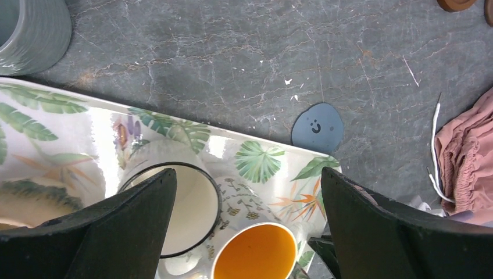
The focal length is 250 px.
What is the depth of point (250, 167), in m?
0.341
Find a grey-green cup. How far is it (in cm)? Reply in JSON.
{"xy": [35, 20], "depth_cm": 17.1}
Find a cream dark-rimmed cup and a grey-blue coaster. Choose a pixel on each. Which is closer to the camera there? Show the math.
Cream dark-rimmed cup: at (163, 154), depth ≈ 24.5 cm
Grey-blue coaster: at (317, 132), depth ≈ 37.3 cm
Comparison: 24.5 < 37.3
Closer: cream dark-rimmed cup
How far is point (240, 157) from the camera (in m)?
0.332
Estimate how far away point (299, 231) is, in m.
0.403
